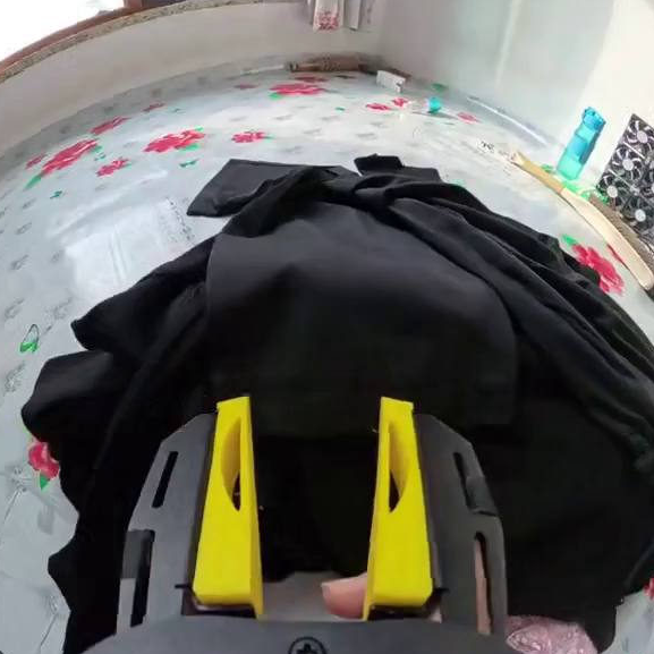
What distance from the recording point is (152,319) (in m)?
0.182

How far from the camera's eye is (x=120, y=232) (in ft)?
1.427

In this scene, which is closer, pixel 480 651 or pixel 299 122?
pixel 480 651

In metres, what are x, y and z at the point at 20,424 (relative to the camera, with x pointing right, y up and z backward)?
(-0.339, -0.084, -0.237)

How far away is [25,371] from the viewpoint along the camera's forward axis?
282 millimetres

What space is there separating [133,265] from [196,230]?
0.101m

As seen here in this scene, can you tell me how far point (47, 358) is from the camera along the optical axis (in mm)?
295

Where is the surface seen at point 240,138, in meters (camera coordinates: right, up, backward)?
(-0.174, 0.422, -0.641)

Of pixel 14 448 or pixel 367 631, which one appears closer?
pixel 367 631

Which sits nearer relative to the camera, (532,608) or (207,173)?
(532,608)

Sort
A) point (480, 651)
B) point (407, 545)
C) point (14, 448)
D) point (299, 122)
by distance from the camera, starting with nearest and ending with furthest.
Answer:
1. point (480, 651)
2. point (407, 545)
3. point (14, 448)
4. point (299, 122)

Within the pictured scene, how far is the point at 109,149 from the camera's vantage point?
67.7 cm

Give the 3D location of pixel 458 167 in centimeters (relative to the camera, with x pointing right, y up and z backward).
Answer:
(27.0, 33.9, -61.0)

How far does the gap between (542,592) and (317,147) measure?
0.732 m

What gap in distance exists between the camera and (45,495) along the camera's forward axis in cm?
20.1

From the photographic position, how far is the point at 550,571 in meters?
0.152

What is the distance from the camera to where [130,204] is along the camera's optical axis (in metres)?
0.484

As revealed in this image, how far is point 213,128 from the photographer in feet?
2.277

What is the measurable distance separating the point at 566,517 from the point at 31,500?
471mm

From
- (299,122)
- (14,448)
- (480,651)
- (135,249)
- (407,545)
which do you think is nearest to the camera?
(480,651)

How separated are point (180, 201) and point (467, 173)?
1.751 feet

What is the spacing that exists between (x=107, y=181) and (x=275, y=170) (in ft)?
1.197

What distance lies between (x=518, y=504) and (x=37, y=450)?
1.428 ft
